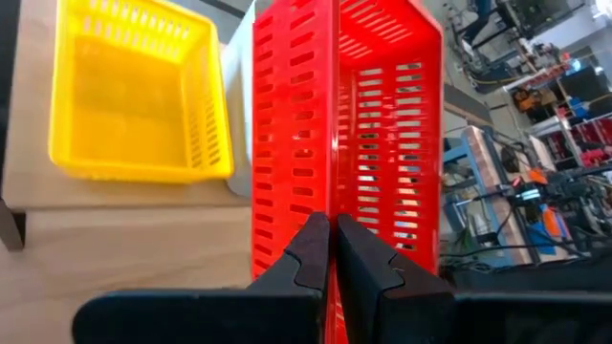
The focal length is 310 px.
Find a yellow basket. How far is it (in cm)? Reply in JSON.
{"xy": [141, 127], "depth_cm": 26.1}
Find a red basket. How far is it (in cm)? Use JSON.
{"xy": [347, 55], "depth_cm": 21.8}
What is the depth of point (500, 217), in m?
1.480
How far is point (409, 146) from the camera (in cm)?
20.9
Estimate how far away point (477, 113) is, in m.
5.079
